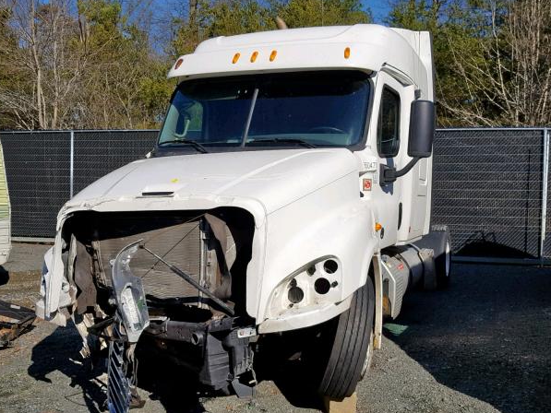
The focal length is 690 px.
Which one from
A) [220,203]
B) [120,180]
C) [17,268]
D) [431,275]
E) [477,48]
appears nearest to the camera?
[220,203]

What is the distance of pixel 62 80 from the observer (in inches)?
716

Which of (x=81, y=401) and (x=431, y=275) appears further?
(x=431, y=275)

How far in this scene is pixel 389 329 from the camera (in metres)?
7.70

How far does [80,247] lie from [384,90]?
2.96 m

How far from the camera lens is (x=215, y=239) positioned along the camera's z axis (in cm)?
448

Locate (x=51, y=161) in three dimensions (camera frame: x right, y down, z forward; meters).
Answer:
(-4.97, -0.99, 15.22)

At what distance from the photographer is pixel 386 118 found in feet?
20.3

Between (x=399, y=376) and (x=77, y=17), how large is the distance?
600 inches

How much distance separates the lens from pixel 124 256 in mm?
4502

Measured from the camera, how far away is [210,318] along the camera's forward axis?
458 cm

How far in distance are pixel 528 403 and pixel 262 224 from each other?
2.75 meters

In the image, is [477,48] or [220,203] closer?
[220,203]

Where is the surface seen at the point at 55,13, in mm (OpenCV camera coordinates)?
(-5527, -4865, 17262)

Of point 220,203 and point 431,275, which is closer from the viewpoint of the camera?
point 220,203

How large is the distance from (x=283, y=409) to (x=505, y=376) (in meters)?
2.09

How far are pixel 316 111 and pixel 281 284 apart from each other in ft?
6.52

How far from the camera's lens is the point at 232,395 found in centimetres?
551

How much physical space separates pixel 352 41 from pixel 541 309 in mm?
4845

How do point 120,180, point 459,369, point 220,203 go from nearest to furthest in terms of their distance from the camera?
point 220,203, point 120,180, point 459,369

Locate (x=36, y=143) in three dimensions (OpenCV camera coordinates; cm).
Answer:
(-534, -141, 1534)

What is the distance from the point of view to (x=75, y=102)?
19.0 metres

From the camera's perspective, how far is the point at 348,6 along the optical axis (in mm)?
23592
